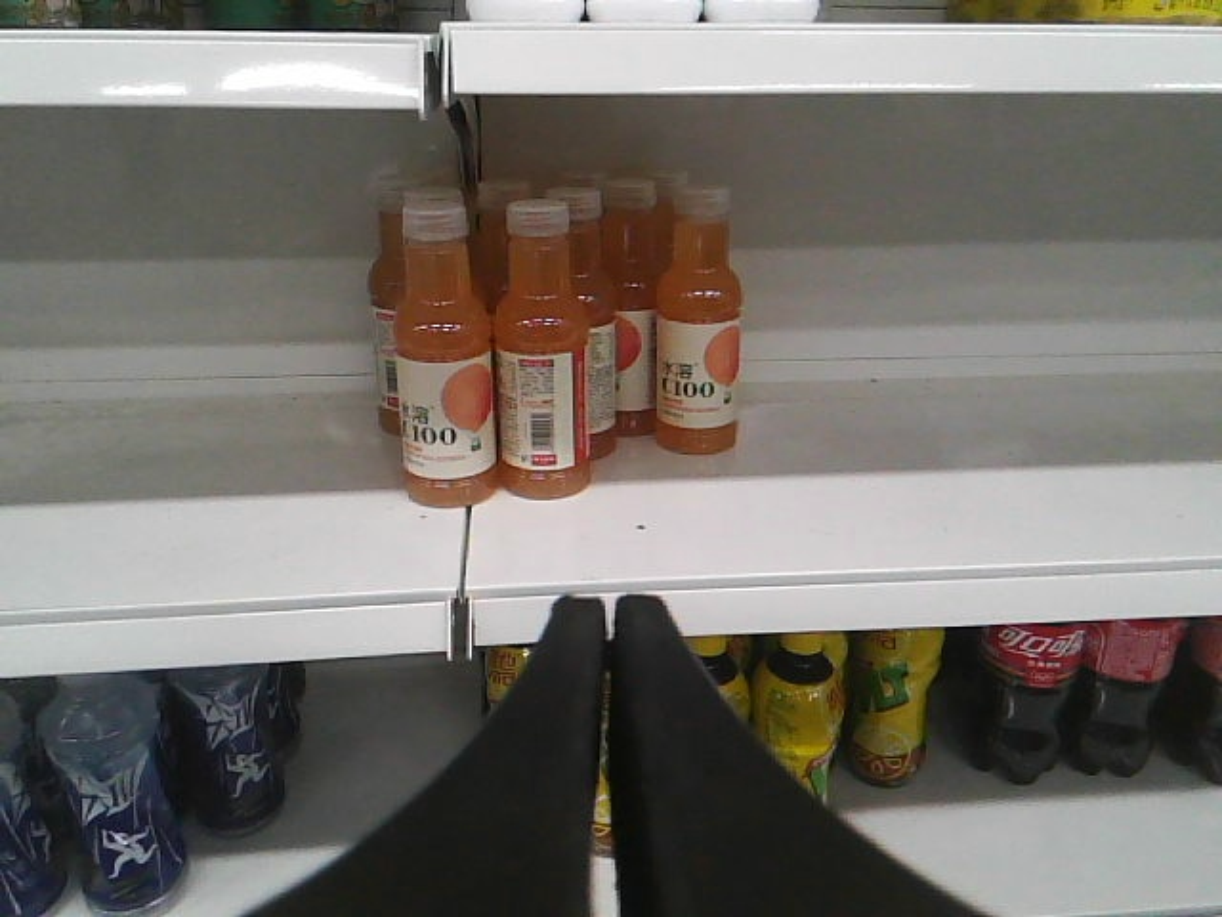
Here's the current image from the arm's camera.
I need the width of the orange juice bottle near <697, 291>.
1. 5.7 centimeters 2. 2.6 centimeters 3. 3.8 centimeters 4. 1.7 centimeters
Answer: 1
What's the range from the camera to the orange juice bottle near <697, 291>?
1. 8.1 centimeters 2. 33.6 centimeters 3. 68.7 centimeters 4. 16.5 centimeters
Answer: 3
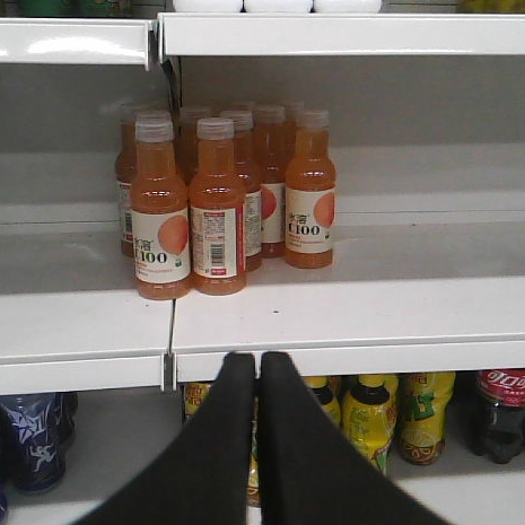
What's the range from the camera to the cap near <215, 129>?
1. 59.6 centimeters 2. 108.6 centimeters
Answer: 1
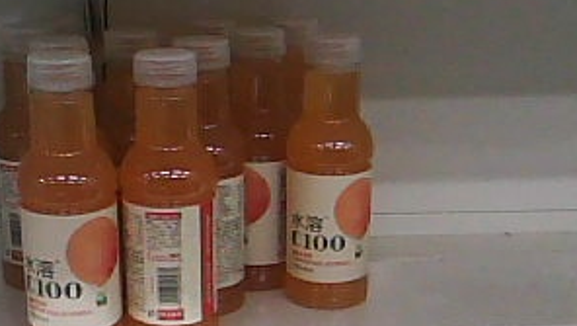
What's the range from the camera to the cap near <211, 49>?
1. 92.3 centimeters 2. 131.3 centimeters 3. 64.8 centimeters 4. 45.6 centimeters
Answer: 3
